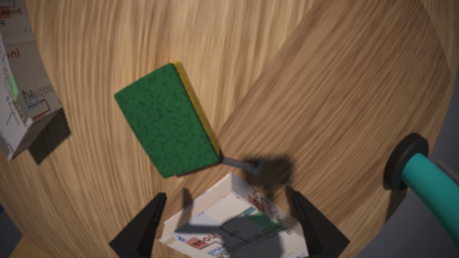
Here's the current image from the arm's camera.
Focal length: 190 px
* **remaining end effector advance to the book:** 11 mm
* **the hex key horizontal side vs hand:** Right
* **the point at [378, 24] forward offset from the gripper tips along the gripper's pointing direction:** 46 mm
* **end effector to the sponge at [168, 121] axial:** 17 mm
